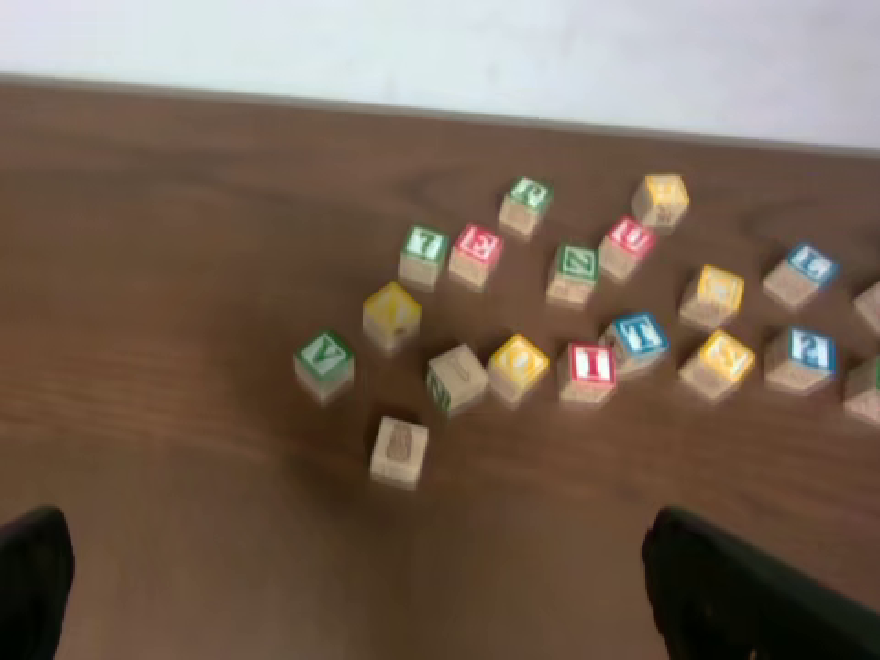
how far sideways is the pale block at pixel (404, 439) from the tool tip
It's 3.3 cm to the right.
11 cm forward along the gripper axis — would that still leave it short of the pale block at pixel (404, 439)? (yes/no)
Yes.
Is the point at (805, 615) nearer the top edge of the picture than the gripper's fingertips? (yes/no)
No.
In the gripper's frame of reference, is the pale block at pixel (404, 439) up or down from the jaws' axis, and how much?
You'd move 15.3 cm down.
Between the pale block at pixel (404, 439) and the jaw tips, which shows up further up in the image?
The pale block at pixel (404, 439) is further up in the image.
